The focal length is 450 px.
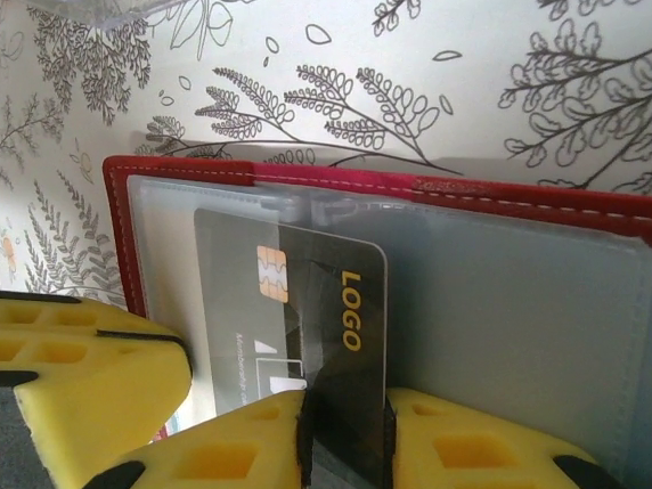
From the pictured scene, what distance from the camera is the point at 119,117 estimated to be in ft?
0.481

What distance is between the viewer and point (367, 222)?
8.2 centimetres

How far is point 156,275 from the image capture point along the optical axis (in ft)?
0.420

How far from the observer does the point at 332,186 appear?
90 millimetres

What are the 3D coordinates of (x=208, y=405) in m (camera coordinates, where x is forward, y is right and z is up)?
(0.126, -0.033, -0.045)

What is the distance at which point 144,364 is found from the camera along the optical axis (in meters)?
0.111

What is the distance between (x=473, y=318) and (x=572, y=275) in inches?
0.67

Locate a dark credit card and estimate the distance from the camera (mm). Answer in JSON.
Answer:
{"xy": [316, 296], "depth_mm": 87}

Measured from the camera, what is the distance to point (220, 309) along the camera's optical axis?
11.0 centimetres

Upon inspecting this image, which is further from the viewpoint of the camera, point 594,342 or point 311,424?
point 311,424

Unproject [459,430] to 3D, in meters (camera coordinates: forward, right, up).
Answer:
(0.071, 0.022, -0.030)

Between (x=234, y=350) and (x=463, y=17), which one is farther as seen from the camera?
(x=234, y=350)

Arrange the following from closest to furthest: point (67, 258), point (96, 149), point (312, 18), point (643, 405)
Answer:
point (643, 405) → point (312, 18) → point (96, 149) → point (67, 258)

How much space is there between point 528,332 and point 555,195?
21 millimetres

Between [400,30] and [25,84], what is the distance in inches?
7.14

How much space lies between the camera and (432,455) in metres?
0.064

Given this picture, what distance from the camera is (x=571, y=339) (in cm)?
6.3
